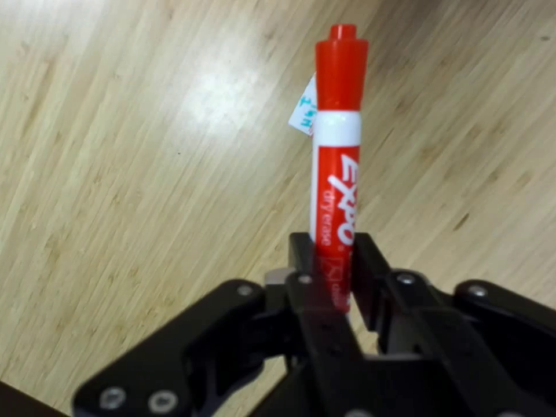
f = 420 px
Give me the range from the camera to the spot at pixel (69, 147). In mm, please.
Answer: about 382 mm
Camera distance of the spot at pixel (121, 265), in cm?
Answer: about 42.5 cm
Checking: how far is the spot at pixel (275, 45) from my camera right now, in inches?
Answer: about 13.7 in
